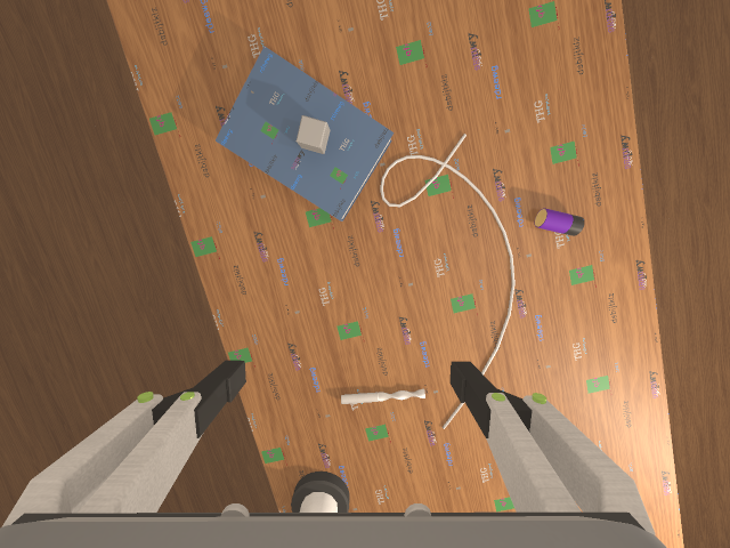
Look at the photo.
> Work out how much farther the surface at x=115, y=402 lies from the camera than the book at x=276, y=127 does.
About 761 mm
> Give an estimate of the distance between the block at x=313, y=135 and the battery at x=559, y=222.
About 323 mm
> Do you think the surface at x=302, y=421 or the block at x=313, y=135 is closer to the camera?
The block at x=313, y=135
